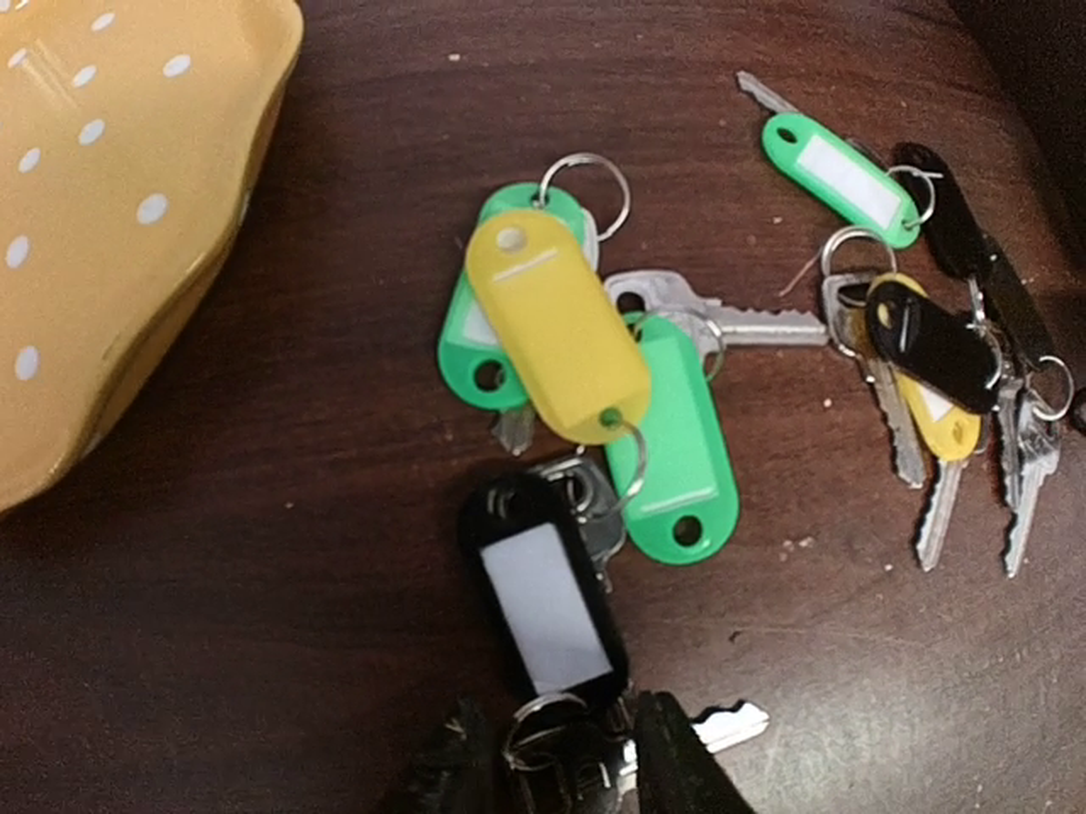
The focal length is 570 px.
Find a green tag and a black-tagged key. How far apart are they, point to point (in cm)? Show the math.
Green tag: pixel (684, 516), depth ≈ 10.7 cm
Black-tagged key: pixel (918, 338), depth ≈ 11.5 cm
Difference in the image plane ≈ 7.1 cm
Depth difference = 11.5 - 10.7 = 0.8 cm
Distance = √(difference in the image plane² + depth difference²) = √(7.1² + 0.8²) = 7.1 cm
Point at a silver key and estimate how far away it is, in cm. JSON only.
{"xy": [1039, 436], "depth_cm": 12.5}
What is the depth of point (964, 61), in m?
0.156
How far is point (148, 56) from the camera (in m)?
0.098
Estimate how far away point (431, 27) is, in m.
0.123
